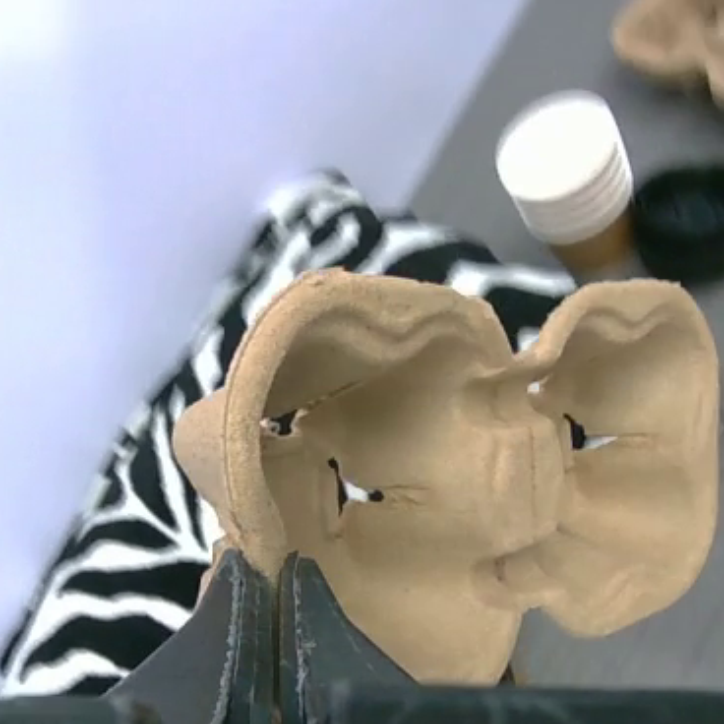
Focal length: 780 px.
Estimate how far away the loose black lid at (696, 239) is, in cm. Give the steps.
Physical size ≈ 9.8 cm
Opposite edges: (696, 164), (696, 286)
Apparent size = 286 − 164 = 122 px
Depth = focal length × physical size / apparent size = 780 × 9.8 / 122 = 62.7 cm
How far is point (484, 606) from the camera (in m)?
0.20
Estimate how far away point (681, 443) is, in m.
0.25
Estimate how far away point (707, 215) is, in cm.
59.9
